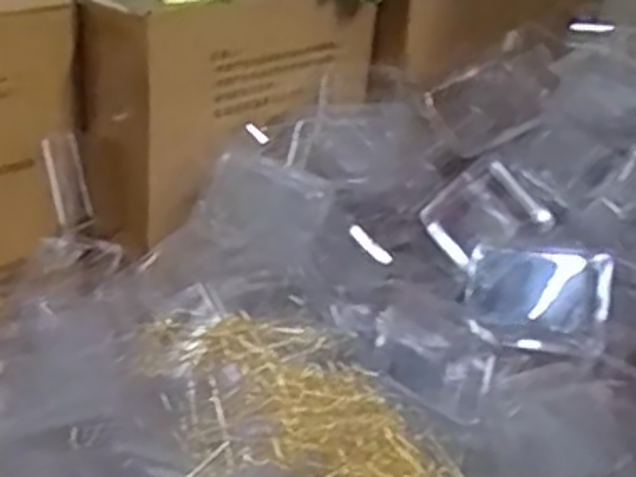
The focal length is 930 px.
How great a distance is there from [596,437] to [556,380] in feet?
0.153

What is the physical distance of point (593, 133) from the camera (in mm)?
765

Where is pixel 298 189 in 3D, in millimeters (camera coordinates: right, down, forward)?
(-15, -36, 699)

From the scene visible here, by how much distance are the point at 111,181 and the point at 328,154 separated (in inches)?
6.91

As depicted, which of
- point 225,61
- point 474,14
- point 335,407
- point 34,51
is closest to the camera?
point 335,407

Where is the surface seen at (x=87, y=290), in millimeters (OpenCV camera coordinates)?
(-167, 38, 671)

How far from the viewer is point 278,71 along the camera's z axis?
0.764 m

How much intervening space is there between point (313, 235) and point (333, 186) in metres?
0.041

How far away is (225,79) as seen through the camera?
0.717m

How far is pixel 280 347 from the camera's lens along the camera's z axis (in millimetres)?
553

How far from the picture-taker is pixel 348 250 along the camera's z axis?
28.12 inches

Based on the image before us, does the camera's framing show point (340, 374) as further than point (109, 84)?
No

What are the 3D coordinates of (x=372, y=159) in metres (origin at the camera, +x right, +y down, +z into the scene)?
(0.042, -0.062, 0.741)

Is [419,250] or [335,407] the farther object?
[419,250]

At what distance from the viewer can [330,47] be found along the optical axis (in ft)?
2.647

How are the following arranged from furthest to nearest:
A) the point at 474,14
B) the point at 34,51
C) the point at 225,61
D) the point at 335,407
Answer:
the point at 474,14 > the point at 225,61 > the point at 34,51 > the point at 335,407

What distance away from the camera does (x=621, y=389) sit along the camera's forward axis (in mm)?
665

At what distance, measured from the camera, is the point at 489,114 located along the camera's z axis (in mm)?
790

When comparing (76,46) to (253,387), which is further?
(76,46)

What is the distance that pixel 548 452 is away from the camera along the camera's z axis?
647 millimetres

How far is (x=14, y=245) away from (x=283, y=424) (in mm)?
278

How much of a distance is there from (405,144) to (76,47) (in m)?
0.265

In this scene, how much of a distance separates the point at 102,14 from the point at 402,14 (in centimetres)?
30.1
